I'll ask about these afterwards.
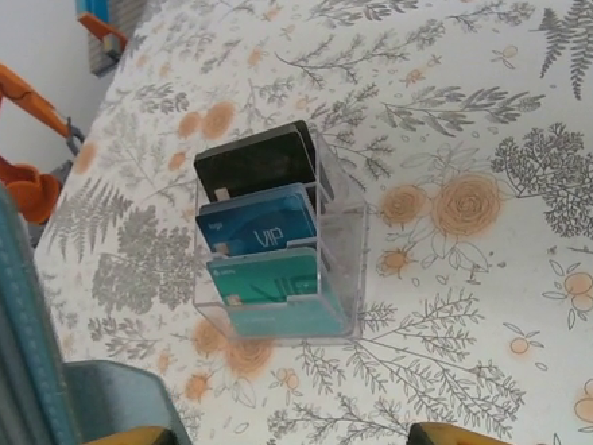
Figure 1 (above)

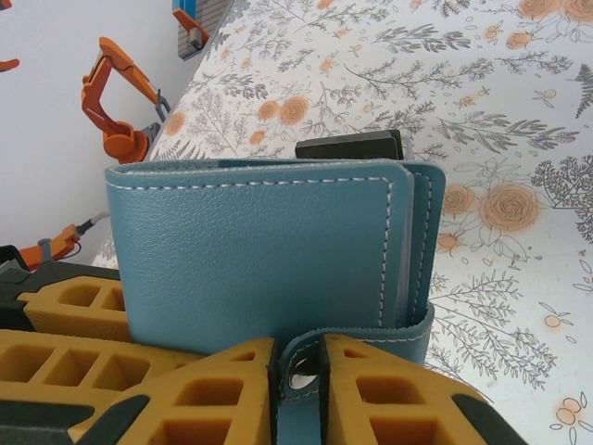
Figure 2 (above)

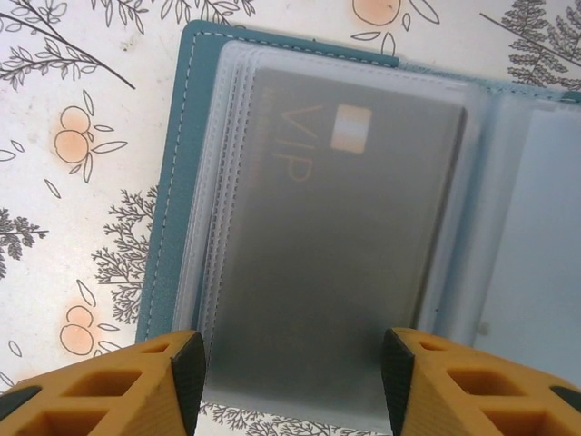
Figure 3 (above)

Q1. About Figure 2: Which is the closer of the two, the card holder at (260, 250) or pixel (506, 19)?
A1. Looks like the card holder at (260, 250).

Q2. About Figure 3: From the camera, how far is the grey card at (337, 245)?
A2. 3.7 in, roughly.

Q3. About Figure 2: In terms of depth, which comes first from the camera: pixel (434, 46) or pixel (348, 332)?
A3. I'd say pixel (348, 332).

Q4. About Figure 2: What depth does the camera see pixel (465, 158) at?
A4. Approximately 12.5 in.

